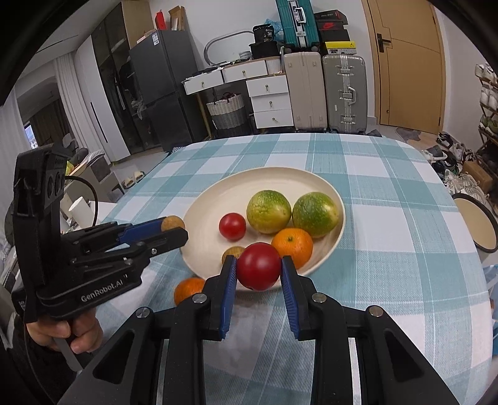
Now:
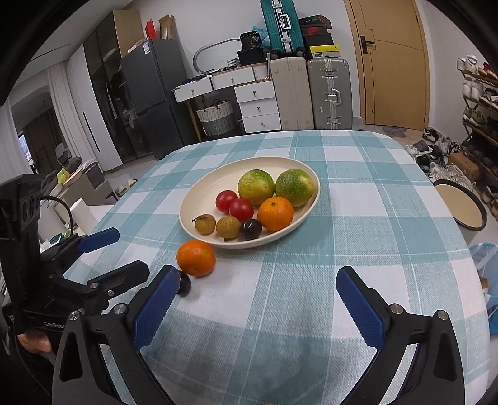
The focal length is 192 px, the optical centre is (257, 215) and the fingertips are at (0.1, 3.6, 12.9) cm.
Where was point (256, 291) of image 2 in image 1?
[265, 341]
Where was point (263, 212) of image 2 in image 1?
[277, 248]
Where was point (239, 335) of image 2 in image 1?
[243, 386]
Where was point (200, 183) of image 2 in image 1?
[205, 194]
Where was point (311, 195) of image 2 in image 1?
[334, 226]
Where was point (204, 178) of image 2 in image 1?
[210, 189]
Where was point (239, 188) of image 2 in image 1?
[248, 214]
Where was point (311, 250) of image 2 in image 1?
[329, 294]
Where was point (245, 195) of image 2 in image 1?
[255, 223]
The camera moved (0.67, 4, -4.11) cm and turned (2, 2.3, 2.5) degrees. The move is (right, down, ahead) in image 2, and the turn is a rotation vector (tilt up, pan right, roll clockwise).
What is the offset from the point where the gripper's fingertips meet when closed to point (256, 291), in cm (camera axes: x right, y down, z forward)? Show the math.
Match in image 1: (265, 341)
Lens distortion: too large to triangulate
Depth by eye: about 18.0 cm
Right of the camera: about -0.1 cm
Down from the camera: about 7.6 cm
From the fingertips = (right, down, depth) - fingertips = (-0.1, 7.6, 18.0) - (0.1, 3.6, 12.9) = (-0.2, 4.0, 5.1) cm
Would the fingertips close on that exact spot? no
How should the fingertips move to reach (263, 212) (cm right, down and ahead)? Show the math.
Match in image 1: (277, 248)
Lens distortion: small
Corrected for the turn = (277, 248) rotated by (-2, -2.3, -2.5) degrees = (271, 254)
Disparity in y = 254 - 212 = 42 px
Pixels from centre = 254 - 215 = 39 px
Depth = (focal length * move down - pixels from centre * move ahead) / disparity = (192 * 4 - 39 * (-4.11)) / 42 = (768 - (-160.29)) / 42 = 928.29 / 42 = 22.1 cm
Right of the camera = (x - centre x) * depth / focal length = (263 - 257) * 22.1 / 192 = 0.7 cm
Down from the camera = (y - centre y) * depth / focal length = (212 - 215) * 22.1 / 192 = -0.3 cm
From the fingertips = (right, down, depth) - fingertips = (0.7, -0.3, 22.1) - (0.1, 3.6, 12.9) = (0.6, -3.9, 9.2) cm
Would the fingertips close on that exact spot? no
